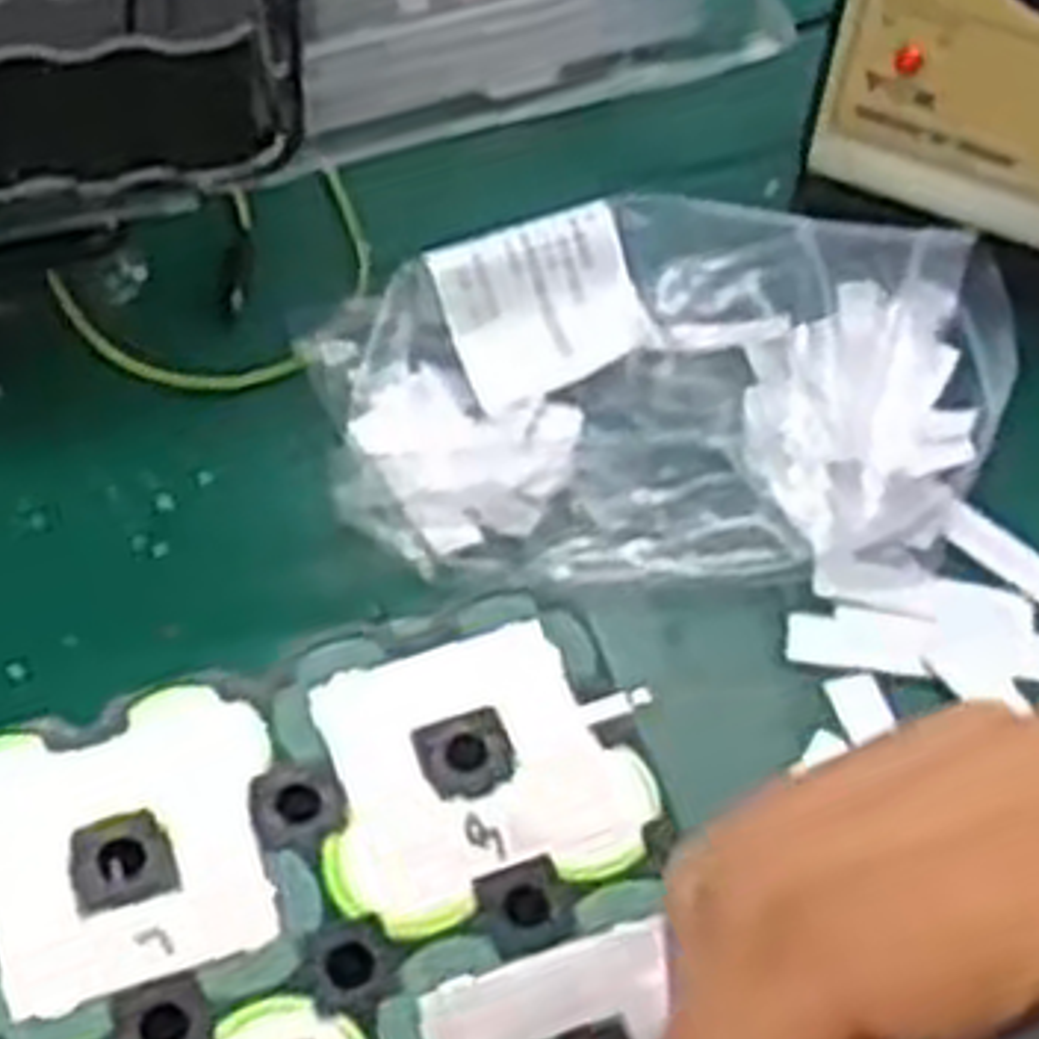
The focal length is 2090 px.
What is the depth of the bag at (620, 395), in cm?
63.6
